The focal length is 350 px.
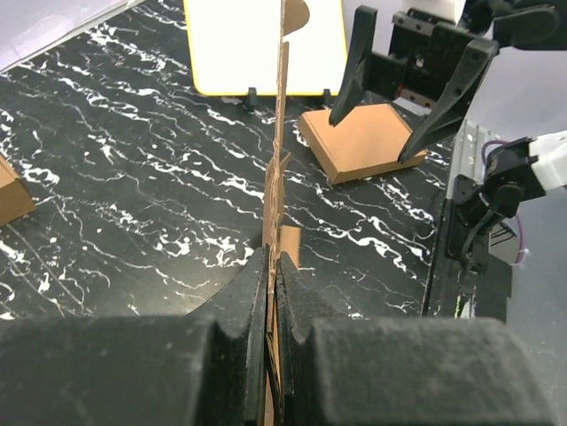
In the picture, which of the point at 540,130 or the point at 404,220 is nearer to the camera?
the point at 404,220

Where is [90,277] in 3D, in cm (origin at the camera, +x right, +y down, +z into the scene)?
(-20.8, 6.9, 38.5)

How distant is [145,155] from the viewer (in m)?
0.50

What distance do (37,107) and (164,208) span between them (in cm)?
24.8

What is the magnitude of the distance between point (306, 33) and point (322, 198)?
1.047 ft

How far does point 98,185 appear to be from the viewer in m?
0.45

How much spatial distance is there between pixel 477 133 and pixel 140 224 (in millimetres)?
714

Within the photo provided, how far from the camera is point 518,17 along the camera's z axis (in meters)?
0.34

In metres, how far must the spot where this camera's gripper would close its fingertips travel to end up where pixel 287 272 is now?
0.03

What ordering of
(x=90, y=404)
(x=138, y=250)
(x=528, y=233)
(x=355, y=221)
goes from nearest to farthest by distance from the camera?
1. (x=90, y=404)
2. (x=138, y=250)
3. (x=355, y=221)
4. (x=528, y=233)

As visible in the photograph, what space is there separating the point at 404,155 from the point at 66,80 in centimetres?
52.0

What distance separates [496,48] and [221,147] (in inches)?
14.57

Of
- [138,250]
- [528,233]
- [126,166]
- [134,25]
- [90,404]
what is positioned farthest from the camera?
[134,25]

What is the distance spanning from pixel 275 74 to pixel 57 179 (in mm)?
382

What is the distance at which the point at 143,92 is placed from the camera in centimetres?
56.6

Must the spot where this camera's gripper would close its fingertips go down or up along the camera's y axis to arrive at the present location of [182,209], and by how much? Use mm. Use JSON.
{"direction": "up", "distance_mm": 26}

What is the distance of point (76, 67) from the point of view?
1.838ft

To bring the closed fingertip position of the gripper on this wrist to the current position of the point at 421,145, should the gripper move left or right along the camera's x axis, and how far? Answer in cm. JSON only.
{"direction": "right", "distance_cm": 15.1}

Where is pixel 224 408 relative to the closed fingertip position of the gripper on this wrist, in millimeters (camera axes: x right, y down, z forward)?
(-6, 9, -100)

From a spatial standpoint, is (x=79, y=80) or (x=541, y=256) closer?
(x=79, y=80)

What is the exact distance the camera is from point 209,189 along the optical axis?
0.49m

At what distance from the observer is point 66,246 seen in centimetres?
39.7

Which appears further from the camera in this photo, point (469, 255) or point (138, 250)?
point (469, 255)

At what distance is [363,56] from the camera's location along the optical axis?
1.228 ft

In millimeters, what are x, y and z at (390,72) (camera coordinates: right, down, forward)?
(127, -160, 388)

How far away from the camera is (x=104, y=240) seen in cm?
41.3

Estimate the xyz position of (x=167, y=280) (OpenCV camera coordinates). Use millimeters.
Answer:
(-127, 76, 405)
